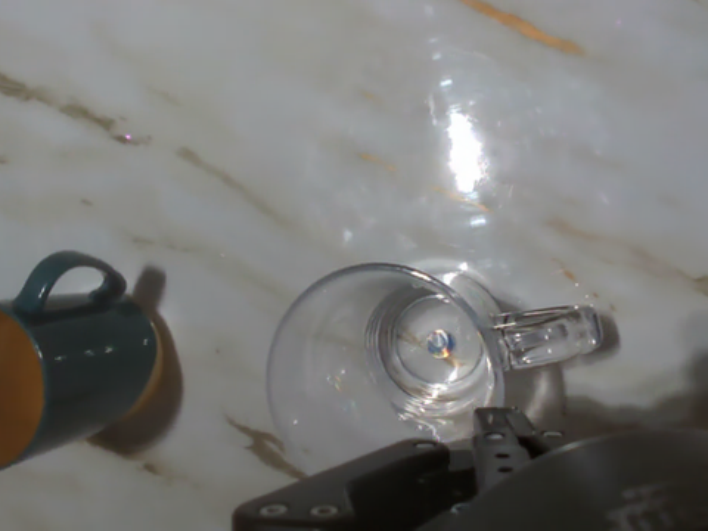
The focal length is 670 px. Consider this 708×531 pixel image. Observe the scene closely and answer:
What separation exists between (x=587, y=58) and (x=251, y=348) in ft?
0.823

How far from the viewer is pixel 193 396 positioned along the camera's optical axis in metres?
0.420

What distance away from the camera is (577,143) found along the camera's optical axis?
346 millimetres

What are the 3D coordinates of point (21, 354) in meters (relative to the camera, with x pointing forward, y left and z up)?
(0.409, 0.197, -0.053)

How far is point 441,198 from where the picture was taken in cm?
36.9

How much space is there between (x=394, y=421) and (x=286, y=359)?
11.4 cm

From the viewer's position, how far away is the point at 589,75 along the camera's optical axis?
343mm

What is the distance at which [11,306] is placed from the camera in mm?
338

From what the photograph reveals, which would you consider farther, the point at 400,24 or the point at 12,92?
the point at 12,92

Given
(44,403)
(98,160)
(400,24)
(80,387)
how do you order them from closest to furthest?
(44,403)
(80,387)
(400,24)
(98,160)

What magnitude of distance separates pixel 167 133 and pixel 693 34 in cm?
30.1

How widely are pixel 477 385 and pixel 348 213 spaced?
0.398 feet

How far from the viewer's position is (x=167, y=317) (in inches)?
16.68

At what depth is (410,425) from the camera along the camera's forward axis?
1.183 ft

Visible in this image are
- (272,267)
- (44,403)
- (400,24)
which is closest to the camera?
(44,403)

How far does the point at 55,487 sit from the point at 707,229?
42.8 centimetres

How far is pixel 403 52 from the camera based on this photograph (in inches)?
14.69

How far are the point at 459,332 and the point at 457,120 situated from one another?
11.7 centimetres

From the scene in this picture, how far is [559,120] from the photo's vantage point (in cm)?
34.9

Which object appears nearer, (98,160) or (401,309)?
(401,309)

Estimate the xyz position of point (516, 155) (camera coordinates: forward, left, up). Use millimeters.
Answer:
(356, -88, 59)

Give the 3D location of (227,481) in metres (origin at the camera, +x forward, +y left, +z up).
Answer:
(0.415, 0.077, -0.133)
